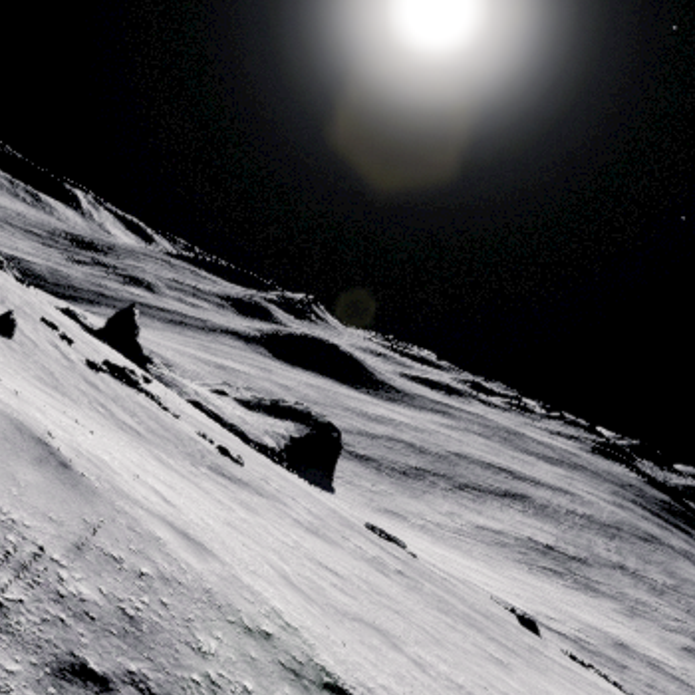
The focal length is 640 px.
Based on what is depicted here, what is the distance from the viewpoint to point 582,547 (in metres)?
67.4

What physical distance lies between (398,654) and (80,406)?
7168mm

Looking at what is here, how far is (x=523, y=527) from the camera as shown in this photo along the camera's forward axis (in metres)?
67.1

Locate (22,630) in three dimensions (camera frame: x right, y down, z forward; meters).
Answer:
(-1.92, 1.69, 3.60)

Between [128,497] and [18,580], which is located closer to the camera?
[18,580]

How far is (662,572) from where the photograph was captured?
68.7m

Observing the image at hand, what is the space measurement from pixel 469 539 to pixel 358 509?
16.2m

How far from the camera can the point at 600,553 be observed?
2661 inches

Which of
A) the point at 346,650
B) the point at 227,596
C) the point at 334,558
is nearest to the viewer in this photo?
the point at 227,596

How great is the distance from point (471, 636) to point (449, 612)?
4.63 ft

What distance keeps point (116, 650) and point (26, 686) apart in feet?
2.68

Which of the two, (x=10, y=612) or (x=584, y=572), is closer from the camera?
(x=10, y=612)

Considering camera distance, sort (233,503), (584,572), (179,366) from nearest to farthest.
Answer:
(233,503)
(584,572)
(179,366)

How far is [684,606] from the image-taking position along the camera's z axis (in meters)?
57.7

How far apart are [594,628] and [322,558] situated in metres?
29.9

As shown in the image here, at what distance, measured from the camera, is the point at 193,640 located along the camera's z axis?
4776mm

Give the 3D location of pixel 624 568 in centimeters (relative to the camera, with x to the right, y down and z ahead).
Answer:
(2837, 2310, 6418)

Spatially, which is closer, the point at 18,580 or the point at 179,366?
the point at 18,580

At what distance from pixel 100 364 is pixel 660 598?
58.1 metres

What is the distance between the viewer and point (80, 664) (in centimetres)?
369

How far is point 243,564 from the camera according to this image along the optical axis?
7491 millimetres

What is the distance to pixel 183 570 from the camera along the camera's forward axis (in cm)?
567

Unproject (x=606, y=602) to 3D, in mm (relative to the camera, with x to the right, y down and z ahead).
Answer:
(20109, 20117, 48410)
